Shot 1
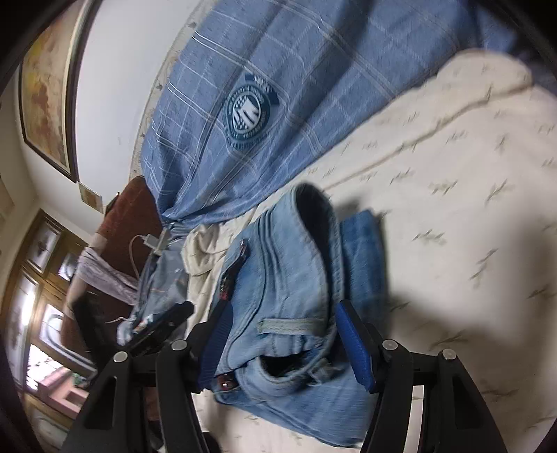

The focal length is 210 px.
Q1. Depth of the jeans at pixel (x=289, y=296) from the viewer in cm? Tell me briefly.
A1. Roughly 16.2 centimeters from the viewpoint.

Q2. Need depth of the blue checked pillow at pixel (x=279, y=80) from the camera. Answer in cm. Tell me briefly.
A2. About 30.4 centimeters.

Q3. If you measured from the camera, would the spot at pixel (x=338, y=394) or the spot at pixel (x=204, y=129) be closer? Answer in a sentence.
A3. The spot at pixel (x=338, y=394) is the nearer one.

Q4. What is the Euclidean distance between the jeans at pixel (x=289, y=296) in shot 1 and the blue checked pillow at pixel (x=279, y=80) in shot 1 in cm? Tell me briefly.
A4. Around 36.7 centimeters.

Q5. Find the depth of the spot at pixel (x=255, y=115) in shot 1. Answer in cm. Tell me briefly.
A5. Somewhere near 35.5 centimeters.

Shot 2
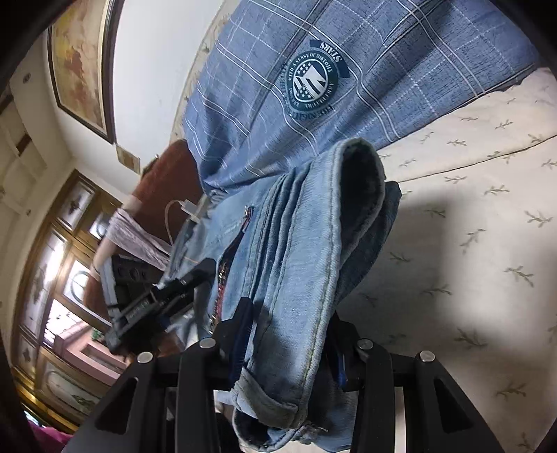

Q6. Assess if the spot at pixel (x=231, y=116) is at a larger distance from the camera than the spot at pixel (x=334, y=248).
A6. Yes.

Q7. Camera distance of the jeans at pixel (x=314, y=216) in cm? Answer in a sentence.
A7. The camera is 10.0 centimeters from the jeans at pixel (x=314, y=216).

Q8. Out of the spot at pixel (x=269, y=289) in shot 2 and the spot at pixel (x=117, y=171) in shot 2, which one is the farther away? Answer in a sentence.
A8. It's the spot at pixel (x=117, y=171) in shot 2.

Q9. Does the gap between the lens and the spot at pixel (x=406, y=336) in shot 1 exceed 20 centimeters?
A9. No.

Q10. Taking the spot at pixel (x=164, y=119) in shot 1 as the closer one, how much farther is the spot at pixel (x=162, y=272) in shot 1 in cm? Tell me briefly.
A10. Approximately 15.8 centimeters.

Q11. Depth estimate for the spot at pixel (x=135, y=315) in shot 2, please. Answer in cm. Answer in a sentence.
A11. I'd estimate 17.0 centimeters.

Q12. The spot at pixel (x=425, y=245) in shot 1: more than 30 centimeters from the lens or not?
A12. No.

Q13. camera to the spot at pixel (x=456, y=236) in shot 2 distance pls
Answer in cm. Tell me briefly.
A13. About 13.5 centimeters from the camera.

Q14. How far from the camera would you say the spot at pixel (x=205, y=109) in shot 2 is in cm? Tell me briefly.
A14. Approximately 46.8 centimeters.

